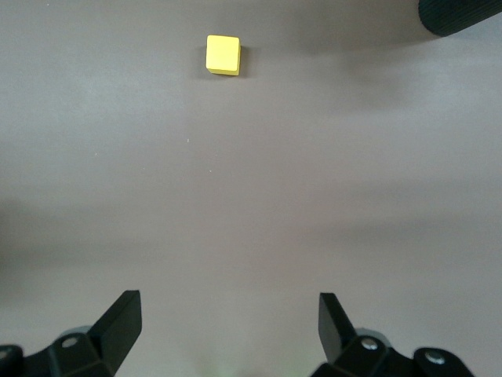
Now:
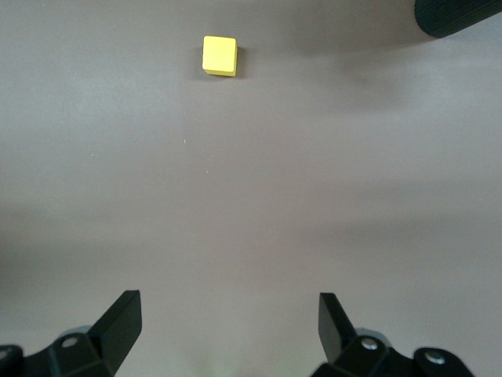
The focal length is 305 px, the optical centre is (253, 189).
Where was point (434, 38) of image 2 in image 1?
[438, 37]
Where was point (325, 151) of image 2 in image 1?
[328, 150]
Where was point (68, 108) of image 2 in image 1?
[72, 107]
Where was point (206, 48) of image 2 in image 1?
[210, 47]
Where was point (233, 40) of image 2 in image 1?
[236, 39]
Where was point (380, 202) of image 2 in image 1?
[384, 201]
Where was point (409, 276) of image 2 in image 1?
[413, 275]
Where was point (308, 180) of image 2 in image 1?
[311, 179]
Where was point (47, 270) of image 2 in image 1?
[51, 268]
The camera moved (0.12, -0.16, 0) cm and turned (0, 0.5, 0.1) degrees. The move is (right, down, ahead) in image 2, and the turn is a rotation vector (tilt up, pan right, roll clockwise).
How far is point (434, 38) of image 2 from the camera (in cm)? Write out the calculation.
Match in image 1: (438, 37)
Lens distortion: small
Corrected for the turn = (438, 37) rotated by (0, -0.5, -0.1) degrees = (434, 37)
Shift in y = 37 - 38 = -1 px, too small to triangulate
Depth by eye: about 50.3 cm
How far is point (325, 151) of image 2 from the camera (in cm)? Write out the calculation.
Match in image 1: (328, 150)
Lens distortion: small
Corrected for the turn = (328, 150) rotated by (0, -0.5, -0.1) degrees = (325, 150)
Shift in y = 150 - 151 = -1 px, too small to triangulate
Depth by eye: about 54.6 cm
